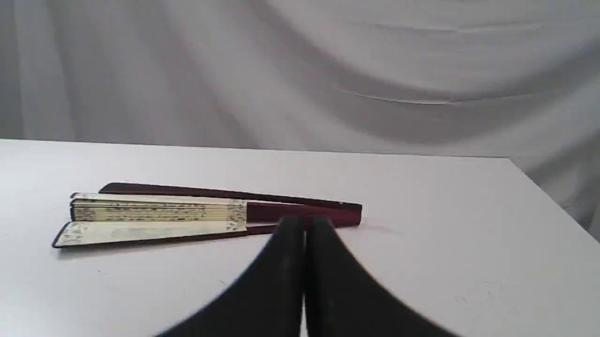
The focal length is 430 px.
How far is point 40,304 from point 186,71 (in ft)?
3.421

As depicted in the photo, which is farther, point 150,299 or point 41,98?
point 41,98

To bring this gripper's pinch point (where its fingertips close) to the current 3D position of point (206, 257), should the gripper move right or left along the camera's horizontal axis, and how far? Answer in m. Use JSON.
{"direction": "left", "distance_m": 0.102}

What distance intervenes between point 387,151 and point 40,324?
50.20 inches

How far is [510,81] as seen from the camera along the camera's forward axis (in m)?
1.442

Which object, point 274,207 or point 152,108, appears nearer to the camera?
point 274,207

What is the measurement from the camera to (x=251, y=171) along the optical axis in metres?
0.617

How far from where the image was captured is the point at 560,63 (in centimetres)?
142.7

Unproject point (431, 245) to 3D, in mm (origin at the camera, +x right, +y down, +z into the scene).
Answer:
(143, 112, 477)

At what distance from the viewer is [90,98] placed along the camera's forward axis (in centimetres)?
135.2

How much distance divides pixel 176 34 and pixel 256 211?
0.954m

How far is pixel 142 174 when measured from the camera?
59.2cm

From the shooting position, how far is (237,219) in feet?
1.632

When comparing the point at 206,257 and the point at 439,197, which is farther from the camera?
the point at 439,197

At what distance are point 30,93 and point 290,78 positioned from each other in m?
0.804

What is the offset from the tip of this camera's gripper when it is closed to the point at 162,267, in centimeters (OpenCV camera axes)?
(-14.1, 9.4, 30.7)

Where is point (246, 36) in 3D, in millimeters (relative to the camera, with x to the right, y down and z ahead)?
(-176, -333, 1318)

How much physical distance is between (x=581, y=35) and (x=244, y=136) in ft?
3.791

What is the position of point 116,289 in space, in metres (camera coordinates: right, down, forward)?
(-0.174, 0.135, 0.399)

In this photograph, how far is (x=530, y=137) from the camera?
5.002 ft

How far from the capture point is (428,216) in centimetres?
53.2

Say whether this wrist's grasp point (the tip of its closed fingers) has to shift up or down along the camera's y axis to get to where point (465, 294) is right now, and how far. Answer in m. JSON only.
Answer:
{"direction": "down", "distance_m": 0.115}

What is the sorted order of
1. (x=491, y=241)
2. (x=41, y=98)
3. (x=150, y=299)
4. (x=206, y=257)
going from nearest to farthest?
(x=150, y=299), (x=206, y=257), (x=491, y=241), (x=41, y=98)

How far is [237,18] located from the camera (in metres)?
1.291

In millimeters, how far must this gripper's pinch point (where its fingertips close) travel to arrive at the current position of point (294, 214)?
384

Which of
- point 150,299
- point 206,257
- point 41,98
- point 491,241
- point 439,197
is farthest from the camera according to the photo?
point 41,98

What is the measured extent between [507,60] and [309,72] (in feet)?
2.145
